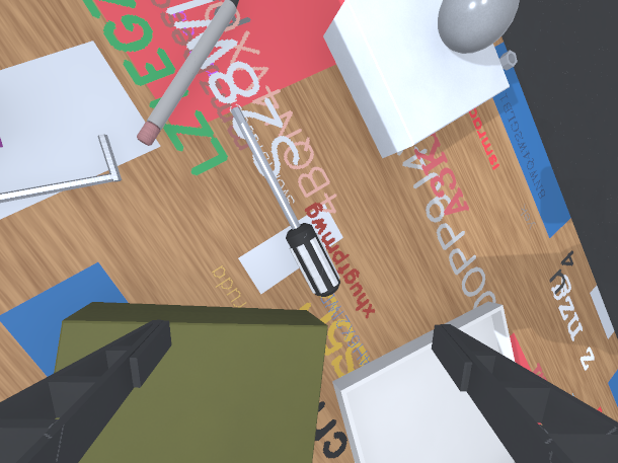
[INFO] the nut @ column 508, row 60 distance to camera: 25.8 centimetres
[INFO] the pen @ column 188, row 70 range from camera: 16.4 centimetres
[INFO] depth reading for the ball @ column 475, row 17: 16.2 centimetres
[INFO] more distant: the hex key @ column 65, row 184 or the spot at pixel column 415, row 411: the spot at pixel column 415, row 411
[INFO] depth reading for the box @ column 208, row 391: 14.0 centimetres
[INFO] the pen @ column 188, row 70 / the box @ column 208, row 391 distance: 17.4 centimetres
[INFO] the tray @ column 423, row 409 distance to camera: 22.8 centimetres
